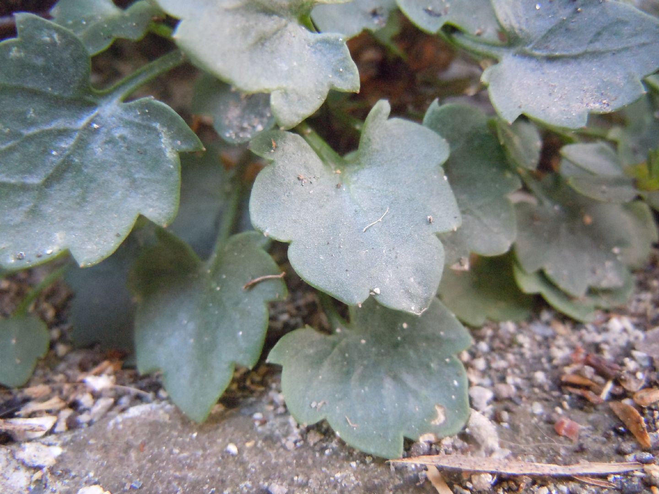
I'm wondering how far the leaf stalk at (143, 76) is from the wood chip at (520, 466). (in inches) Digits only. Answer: 2.7
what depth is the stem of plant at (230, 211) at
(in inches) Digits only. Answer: 4.5
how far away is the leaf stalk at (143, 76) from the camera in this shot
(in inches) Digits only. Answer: 4.0
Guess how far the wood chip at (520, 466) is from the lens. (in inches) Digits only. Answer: 3.4
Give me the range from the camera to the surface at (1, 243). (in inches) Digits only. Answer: 3.5
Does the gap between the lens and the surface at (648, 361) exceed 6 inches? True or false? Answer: False.
